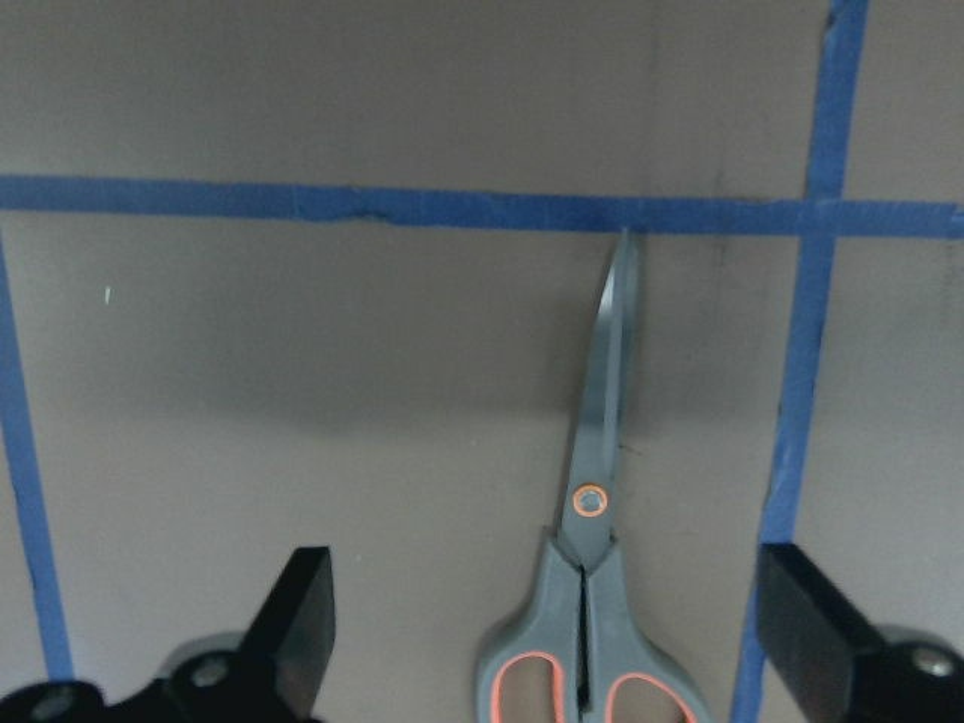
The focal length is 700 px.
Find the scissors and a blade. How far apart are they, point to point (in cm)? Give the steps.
Scissors: pixel (577, 625), depth ≈ 22.6 cm
Blade: pixel (588, 505), depth ≈ 21.7 cm
Difference in the image plane ≈ 4.1 cm
Depth difference = 22.6 − 21.7 = 0.9 cm
Straight-line distance = √(difference in the image plane² + depth difference²) = √(4.1² + 0.9²) = 4.2 cm
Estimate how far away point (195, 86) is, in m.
0.197
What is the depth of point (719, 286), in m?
0.206
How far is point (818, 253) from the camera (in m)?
0.202
